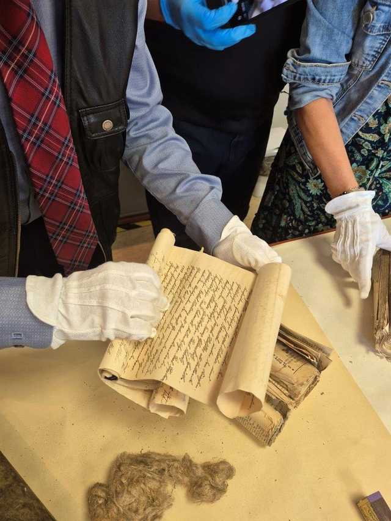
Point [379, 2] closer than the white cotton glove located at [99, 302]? Nope
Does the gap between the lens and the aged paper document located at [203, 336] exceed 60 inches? Nope
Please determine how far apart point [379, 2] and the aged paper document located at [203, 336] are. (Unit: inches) About 25.2 inches
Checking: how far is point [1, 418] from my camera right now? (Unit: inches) About 34.5 inches
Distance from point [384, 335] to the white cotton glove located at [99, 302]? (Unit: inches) About 19.3 inches
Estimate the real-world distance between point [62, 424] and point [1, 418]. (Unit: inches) About 3.5 inches
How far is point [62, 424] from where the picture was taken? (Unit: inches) About 34.5 inches
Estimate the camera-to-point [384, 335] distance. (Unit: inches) About 39.2 inches
